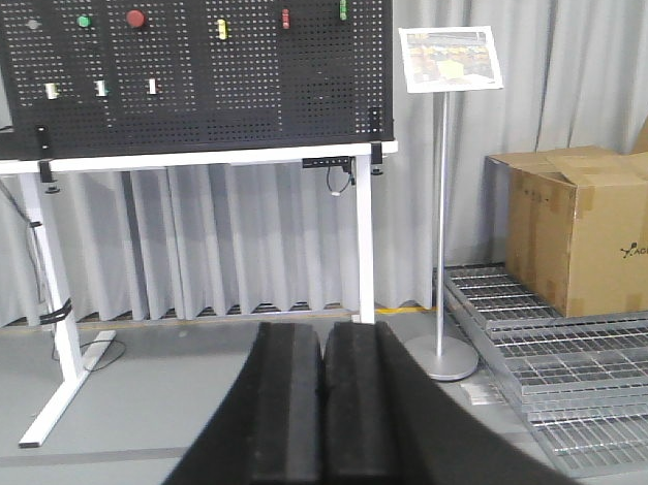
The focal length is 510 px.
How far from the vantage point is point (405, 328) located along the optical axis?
2.138m

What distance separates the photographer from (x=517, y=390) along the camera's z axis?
1559 millimetres

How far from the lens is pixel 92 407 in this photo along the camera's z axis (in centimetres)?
172.2

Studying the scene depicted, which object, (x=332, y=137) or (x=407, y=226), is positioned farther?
(x=407, y=226)

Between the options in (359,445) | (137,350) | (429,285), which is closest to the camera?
(359,445)

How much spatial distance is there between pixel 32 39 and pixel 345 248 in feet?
4.399

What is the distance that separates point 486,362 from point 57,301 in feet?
4.845

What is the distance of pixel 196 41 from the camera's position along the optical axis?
4.221 feet

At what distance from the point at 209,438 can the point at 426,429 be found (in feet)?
0.106

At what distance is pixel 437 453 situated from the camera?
6.9 cm

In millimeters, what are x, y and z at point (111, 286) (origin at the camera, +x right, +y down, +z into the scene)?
(-922, 190, 2235)

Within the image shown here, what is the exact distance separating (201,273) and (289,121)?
3.503 ft

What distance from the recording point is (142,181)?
80.93 inches

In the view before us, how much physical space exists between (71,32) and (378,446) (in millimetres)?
1454

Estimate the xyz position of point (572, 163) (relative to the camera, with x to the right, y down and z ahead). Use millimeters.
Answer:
(835, -268, 1729)

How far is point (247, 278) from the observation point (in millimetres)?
2203

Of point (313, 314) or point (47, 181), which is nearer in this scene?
point (47, 181)

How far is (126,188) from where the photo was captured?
6.764 feet

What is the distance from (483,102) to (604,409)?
1250mm

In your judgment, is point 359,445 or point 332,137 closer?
point 359,445

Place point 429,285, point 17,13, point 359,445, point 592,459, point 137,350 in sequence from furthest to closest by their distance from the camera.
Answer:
point 429,285 > point 137,350 > point 592,459 > point 17,13 > point 359,445

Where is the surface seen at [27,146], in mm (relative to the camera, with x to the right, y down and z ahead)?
(-777, -254, 1342)

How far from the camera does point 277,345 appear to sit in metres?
0.102
